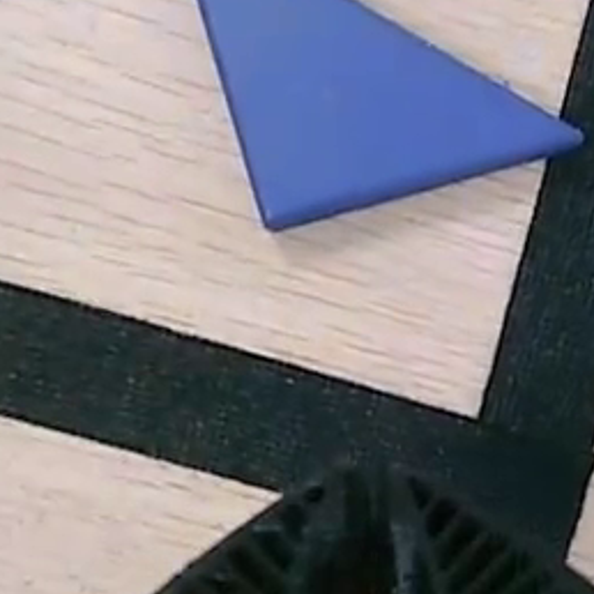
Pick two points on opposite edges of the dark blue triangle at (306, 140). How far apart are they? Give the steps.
Physical size ≈ 3.3 cm
Edge pixels: (261, 219), (380, 14)
Apparent size = √((380 - 261)² + (219 - 14)²) = 237 px
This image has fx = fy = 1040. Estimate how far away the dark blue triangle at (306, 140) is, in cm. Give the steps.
Distance from the camera = focal length × physical size / apparent size = 1040 × 3.3 / 237 = 14.5 cm
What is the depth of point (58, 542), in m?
0.15
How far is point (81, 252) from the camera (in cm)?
15.2
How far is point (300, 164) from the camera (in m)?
0.15
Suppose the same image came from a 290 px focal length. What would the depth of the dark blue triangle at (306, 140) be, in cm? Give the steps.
Distance from the camera = focal length × physical size / apparent size = 290 × 3.3 / 237 = 4.0 cm
